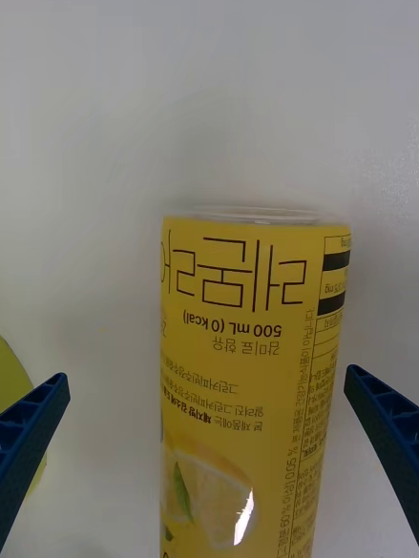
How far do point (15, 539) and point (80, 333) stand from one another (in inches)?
7.15

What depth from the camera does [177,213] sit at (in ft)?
0.574

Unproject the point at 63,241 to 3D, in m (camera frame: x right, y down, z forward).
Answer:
(-0.079, -0.020, 0.201)

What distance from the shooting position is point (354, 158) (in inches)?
5.71

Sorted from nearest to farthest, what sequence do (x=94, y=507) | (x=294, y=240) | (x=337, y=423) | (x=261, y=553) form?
(x=294, y=240)
(x=261, y=553)
(x=337, y=423)
(x=94, y=507)

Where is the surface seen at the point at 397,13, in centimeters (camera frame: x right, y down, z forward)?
(6.7, -9.5, 13.0)

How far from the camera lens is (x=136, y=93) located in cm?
17.0

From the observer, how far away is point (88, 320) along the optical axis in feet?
0.677

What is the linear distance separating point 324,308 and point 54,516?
0.247 m

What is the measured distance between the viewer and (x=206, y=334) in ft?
0.364

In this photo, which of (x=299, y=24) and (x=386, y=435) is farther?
(x=299, y=24)

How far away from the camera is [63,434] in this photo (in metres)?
0.232

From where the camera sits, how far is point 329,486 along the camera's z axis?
0.178 metres

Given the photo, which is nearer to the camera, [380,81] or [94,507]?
[380,81]

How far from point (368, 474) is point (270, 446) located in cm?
8.4

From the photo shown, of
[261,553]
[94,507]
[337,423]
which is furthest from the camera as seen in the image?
[94,507]

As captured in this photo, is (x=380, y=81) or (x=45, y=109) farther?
(x=45, y=109)

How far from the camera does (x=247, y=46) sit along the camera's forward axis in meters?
0.149

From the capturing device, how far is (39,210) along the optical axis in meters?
0.202

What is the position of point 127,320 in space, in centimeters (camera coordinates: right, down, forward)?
(-4.3, 2.2, 19.7)

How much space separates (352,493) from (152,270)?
0.141 metres

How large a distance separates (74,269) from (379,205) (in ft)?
0.499
